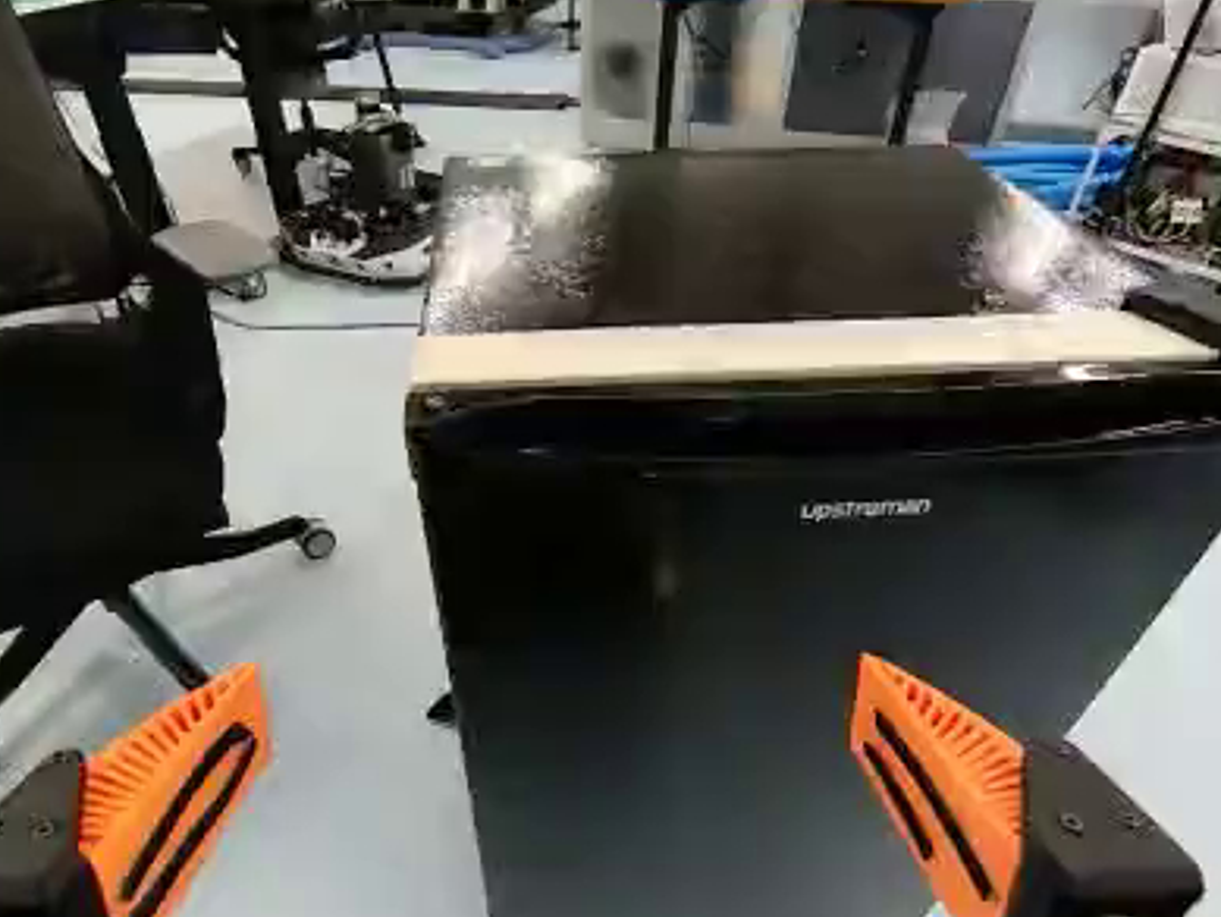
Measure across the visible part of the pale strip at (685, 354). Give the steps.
Physical size ≈ 41.3 cm
Opposite edges: (411, 364), (1183, 338)
Size in the image = √((1183 - 411)² + (364 - 338)²) = 772 px
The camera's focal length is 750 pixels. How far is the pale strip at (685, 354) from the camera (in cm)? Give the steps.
Distance = focal length · physical size / size in the image = 750 · 41.3 / 772 = 40.1 cm
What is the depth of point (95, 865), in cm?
11.7
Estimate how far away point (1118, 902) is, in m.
0.112
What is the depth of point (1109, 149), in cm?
246.3
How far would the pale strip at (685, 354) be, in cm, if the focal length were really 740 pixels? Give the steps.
Distance = focal length · physical size / size in the image = 740 · 41.3 / 772 = 39.6 cm
